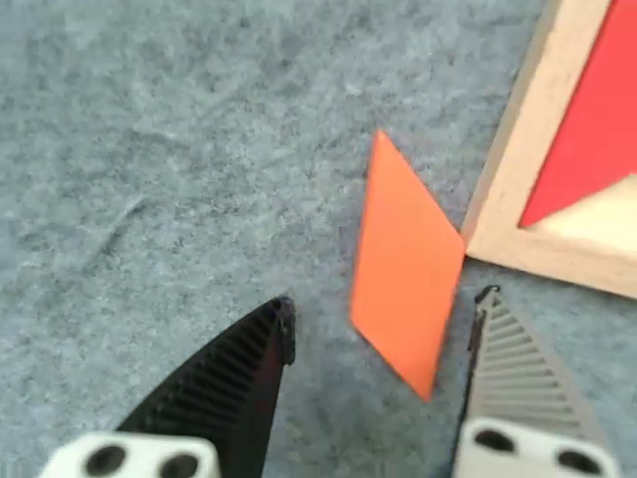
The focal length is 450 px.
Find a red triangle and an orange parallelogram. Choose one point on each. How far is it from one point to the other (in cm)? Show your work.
Red triangle: pixel (591, 156), depth ≈ 10.0 cm
Orange parallelogram: pixel (410, 248), depth ≈ 11.0 cm
Offset in the image plane ≈ 4.3 cm
Depth offset = 11.0 - 10.0 = 1.0 cm
Total distance = √(offset in the image plane² + depth offset²) = √(4.3² + 1.0²) = 4.4 cm
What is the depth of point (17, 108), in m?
0.111
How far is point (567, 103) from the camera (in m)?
0.097
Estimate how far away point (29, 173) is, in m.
0.117
